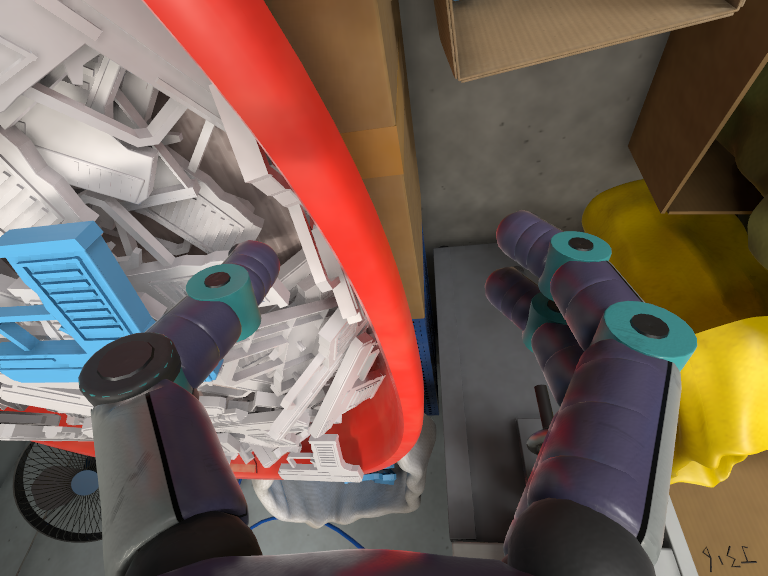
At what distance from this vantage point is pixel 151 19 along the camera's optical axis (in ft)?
0.54

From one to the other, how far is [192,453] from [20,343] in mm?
276

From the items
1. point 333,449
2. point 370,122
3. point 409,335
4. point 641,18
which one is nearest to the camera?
point 409,335

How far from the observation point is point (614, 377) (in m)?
0.06

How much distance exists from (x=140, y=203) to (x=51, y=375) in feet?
0.45

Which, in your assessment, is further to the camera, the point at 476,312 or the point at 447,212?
the point at 447,212

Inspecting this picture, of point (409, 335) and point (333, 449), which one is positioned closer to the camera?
point (409, 335)

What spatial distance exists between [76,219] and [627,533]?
10.51 inches

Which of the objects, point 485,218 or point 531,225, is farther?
point 485,218

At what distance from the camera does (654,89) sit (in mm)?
660

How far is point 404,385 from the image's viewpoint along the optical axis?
0.37 meters

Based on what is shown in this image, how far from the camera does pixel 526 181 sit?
33.44 inches

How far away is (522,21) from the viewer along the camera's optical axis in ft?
1.61

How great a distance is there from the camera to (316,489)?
3.295ft

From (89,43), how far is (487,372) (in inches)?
29.84

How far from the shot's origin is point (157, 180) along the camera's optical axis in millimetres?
241

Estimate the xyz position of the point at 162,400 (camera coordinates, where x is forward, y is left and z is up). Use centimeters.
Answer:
(6.9, 4.0, -2.0)

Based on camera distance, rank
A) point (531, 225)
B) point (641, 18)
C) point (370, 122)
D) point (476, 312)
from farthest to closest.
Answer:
point (476, 312), point (641, 18), point (370, 122), point (531, 225)

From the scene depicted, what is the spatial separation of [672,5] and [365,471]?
76.6cm

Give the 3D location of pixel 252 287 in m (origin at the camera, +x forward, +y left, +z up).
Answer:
(0.102, 0.035, 0.000)

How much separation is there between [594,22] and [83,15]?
504 millimetres

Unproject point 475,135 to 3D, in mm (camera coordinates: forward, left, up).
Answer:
(766, -182, 303)

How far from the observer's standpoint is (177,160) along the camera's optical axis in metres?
0.25
